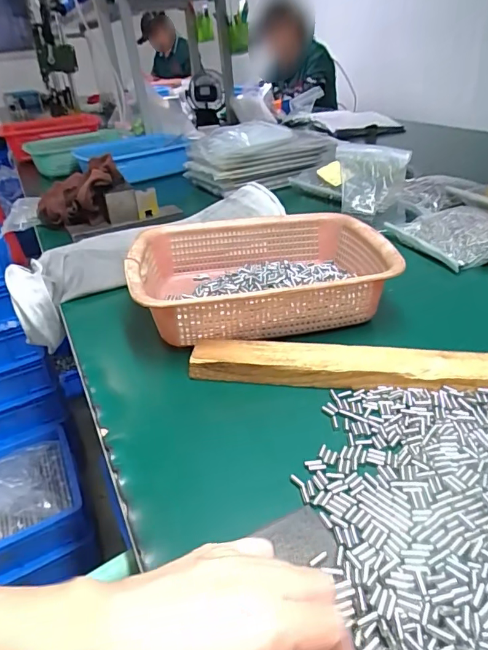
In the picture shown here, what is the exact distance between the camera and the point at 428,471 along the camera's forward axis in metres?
0.336

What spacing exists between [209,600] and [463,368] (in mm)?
301

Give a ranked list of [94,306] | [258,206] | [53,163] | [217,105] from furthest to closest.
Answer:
[217,105] → [53,163] → [258,206] → [94,306]

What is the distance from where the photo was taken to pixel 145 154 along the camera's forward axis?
3.629ft

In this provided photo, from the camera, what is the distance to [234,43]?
4.842 ft

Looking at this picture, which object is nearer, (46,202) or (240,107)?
(46,202)

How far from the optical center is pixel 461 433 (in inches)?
14.35

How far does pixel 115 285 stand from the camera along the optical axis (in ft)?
2.101

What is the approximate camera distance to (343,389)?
1.396 feet

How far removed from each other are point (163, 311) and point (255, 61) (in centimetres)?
215.0

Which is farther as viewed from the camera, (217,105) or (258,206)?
(217,105)

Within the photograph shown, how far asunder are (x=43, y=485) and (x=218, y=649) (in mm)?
1006

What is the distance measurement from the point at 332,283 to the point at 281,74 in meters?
2.359

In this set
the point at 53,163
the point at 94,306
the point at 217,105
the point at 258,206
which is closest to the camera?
the point at 94,306

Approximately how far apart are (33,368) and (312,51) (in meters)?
1.748

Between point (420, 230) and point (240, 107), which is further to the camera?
point (240, 107)

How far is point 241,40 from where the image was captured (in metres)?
1.475

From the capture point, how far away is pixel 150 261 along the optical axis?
1.889 ft

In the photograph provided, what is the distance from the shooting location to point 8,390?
1.124 m

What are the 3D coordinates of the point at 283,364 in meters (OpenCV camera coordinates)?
(0.037, 0.037, 0.436)

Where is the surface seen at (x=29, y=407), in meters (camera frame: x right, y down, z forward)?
(-0.544, 0.208, 1.173)

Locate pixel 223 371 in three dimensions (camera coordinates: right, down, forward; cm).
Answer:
(-2.0, 4.6, 44.8)

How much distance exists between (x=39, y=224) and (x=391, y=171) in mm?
653
